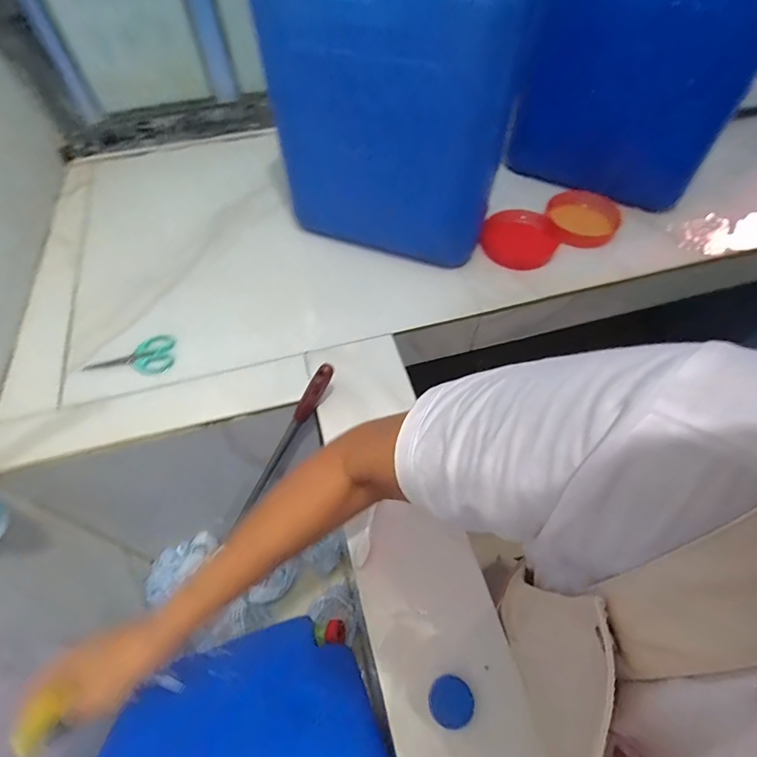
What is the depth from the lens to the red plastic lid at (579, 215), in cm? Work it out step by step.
Opposite edges: (545, 216), (621, 216)
Physical span parallel to the image plane ~ 13.4 cm
Apparent span = 621 - 545 = 76 px
Focal length ~ 440 px
Distance from the camera = focal length * physical span / apparent span = 440 * 13.4 / 76 = 77.6 cm
